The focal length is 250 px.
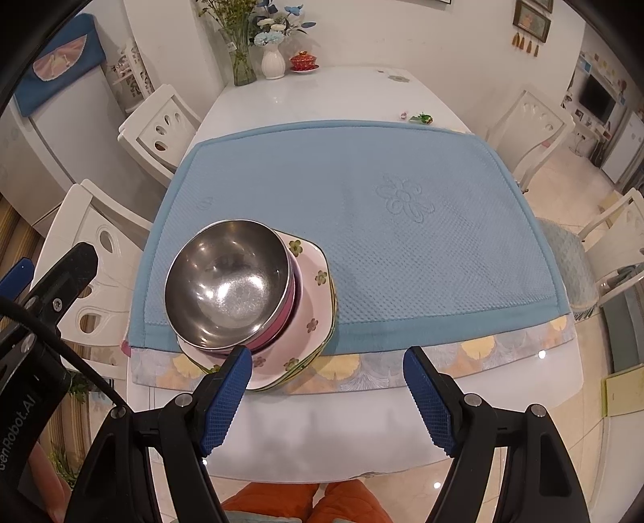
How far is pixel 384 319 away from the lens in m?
0.29

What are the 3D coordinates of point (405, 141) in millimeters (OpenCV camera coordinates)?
(166, -296, 430)

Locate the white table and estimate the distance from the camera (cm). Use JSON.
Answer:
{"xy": [322, 93], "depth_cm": 57.4}

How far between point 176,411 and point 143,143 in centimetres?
64.8

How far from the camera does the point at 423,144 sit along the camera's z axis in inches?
16.87

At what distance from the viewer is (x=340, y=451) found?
0.23m

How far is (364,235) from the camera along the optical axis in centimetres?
33.7

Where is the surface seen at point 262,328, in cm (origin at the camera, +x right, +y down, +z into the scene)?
(-4.2, 2.9, 16.3)

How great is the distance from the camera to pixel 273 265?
19.4 cm

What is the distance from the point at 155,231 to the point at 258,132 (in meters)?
0.31

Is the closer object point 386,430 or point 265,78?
point 386,430

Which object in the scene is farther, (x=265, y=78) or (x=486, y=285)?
(x=265, y=78)

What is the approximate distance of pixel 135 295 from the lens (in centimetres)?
30.6

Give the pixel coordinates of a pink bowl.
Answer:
(288,318)

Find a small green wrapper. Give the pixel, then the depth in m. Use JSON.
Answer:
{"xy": [421, 118], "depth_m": 0.479}

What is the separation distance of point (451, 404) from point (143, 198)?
1.36 metres

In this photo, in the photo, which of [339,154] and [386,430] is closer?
[386,430]

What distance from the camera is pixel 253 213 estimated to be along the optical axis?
0.36 metres

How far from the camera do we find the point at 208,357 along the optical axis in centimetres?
22.9

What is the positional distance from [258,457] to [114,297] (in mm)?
378

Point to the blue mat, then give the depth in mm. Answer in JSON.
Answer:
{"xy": [382, 225], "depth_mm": 343}

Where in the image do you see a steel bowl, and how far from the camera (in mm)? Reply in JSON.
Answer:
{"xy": [228, 282], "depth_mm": 208}
